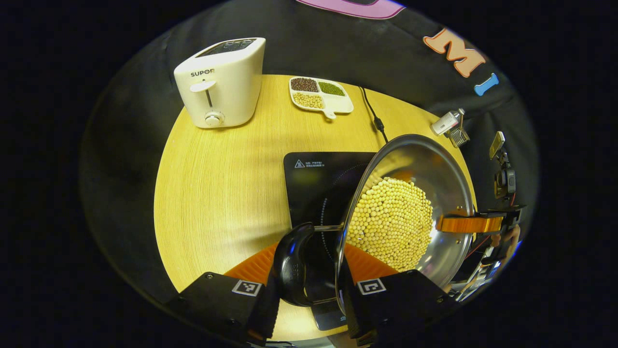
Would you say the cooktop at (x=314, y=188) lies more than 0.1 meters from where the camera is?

yes

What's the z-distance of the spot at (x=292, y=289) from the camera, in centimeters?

~7.5 centimeters

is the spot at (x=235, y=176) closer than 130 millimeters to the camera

no

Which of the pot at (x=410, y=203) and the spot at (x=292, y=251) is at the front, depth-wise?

the spot at (x=292, y=251)

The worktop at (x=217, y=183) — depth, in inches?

~8.2 inches

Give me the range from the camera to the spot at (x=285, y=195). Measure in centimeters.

~23.0 centimeters

